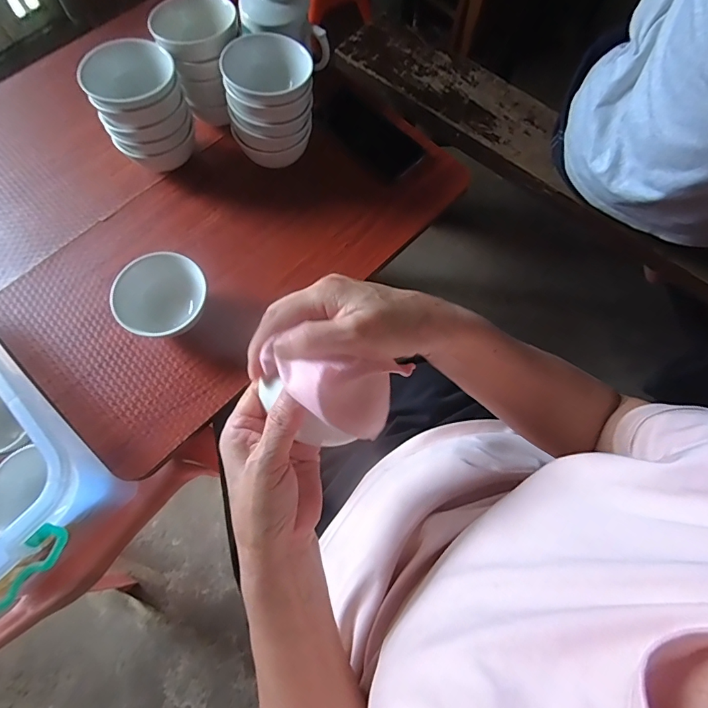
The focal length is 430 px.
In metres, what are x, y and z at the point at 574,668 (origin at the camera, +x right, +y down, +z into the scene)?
(0.100, 0.142, 0.192)

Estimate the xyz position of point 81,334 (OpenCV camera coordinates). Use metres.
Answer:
(-0.313, -0.022, 0.490)

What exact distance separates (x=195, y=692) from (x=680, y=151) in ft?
3.688

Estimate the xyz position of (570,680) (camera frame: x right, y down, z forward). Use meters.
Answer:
(0.096, 0.145, 0.189)

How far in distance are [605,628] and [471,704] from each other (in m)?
0.072

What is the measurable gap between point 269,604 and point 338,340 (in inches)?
6.83

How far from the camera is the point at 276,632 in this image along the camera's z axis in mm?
271

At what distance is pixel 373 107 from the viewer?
0.602m

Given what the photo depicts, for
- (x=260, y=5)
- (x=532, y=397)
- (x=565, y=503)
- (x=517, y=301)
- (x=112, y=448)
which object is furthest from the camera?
(x=517, y=301)

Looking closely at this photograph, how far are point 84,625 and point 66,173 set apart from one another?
837 millimetres

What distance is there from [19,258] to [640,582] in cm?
66.0

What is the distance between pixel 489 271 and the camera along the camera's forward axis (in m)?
1.136

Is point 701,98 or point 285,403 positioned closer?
point 285,403

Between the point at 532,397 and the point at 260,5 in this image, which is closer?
the point at 532,397

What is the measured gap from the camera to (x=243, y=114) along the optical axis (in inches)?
18.79

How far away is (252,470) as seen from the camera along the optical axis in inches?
10.34

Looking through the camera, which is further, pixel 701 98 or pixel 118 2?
pixel 118 2

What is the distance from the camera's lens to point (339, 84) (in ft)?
1.958

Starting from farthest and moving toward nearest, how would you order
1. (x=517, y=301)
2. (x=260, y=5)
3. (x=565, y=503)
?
(x=517, y=301)
(x=260, y=5)
(x=565, y=503)

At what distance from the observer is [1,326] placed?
487 millimetres

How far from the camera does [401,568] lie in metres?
0.338

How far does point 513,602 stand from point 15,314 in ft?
1.876

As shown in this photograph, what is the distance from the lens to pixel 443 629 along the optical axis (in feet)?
0.794
